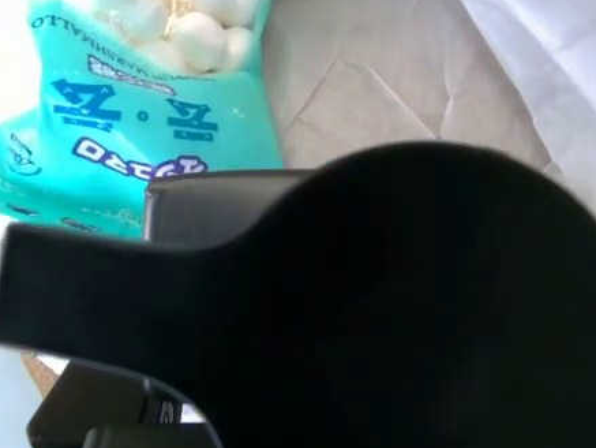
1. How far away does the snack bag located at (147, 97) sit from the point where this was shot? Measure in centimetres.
The distance from the camera to the snack bag located at (147, 97) is 15.1 cm.
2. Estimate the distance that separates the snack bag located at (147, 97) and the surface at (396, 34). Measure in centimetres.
The straight-line distance between the snack bag located at (147, 97) and the surface at (396, 34) is 11.6 cm.
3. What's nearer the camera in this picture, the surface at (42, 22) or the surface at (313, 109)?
Of the surface at (42, 22) and the surface at (313, 109), nearest the camera position is the surface at (42, 22).
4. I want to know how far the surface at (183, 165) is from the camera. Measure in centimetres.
The range from the camera to the surface at (183, 165) is 16.0 cm.
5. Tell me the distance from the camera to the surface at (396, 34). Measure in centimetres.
The depth of the surface at (396, 34) is 20.4 cm.
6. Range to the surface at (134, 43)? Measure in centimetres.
The distance between the lens and the surface at (134, 43) is 17.2 cm.
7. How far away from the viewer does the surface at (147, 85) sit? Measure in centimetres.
The surface at (147, 85) is at a depth of 15.6 cm.
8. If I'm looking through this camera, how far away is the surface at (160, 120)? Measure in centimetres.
The camera sees the surface at (160, 120) at a depth of 15.3 cm.
